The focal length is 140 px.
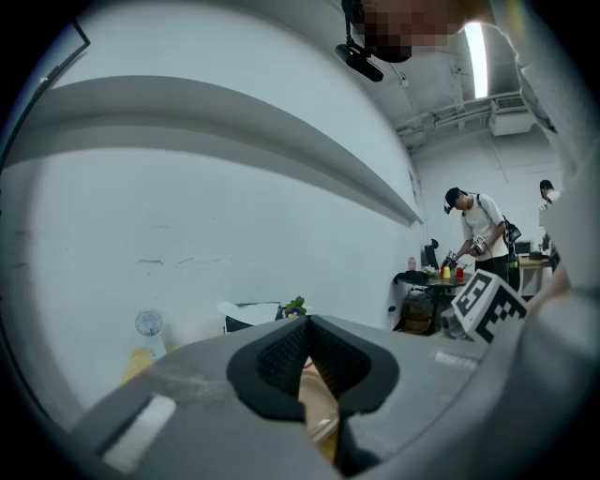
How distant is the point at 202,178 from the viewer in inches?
14.38

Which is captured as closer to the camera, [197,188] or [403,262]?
[197,188]

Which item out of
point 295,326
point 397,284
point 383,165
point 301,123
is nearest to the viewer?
point 295,326

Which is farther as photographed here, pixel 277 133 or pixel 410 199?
pixel 410 199

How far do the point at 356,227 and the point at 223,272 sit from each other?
778 millimetres

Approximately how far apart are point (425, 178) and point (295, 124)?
10.116ft

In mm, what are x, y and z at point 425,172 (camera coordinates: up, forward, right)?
(1430, 2133, 2407)

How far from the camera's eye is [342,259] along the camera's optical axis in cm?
75.9

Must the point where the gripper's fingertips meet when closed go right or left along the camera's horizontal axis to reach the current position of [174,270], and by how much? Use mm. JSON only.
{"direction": "left", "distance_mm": 367}

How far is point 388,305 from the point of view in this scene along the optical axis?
119.9 cm

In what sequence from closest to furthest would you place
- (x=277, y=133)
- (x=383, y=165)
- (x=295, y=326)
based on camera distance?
1. (x=295, y=326)
2. (x=277, y=133)
3. (x=383, y=165)

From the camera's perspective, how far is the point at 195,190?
35.2cm

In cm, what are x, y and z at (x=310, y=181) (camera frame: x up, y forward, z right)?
(29.9, 64.6, 3.1)

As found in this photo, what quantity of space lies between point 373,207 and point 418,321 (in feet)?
5.208

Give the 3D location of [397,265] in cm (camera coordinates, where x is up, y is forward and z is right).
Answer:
(-24.2, 137.7, 101.1)

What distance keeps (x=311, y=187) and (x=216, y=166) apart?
41.5 cm

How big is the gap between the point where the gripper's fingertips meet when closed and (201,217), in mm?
425

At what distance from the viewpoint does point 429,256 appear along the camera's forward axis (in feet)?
6.399

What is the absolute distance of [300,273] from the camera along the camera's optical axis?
0.575 metres

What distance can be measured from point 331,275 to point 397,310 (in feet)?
4.509

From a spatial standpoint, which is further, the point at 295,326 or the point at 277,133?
the point at 277,133

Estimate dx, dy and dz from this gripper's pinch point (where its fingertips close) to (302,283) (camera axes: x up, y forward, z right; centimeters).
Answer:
(-11.4, 46.7, -1.6)

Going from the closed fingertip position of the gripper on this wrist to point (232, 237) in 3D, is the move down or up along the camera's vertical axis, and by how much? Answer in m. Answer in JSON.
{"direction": "up", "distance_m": 0.072}

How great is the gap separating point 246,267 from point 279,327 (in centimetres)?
39.8

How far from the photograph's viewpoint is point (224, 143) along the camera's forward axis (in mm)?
403

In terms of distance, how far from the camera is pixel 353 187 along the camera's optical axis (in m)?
0.894

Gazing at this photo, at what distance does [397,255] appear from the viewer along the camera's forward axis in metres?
1.406
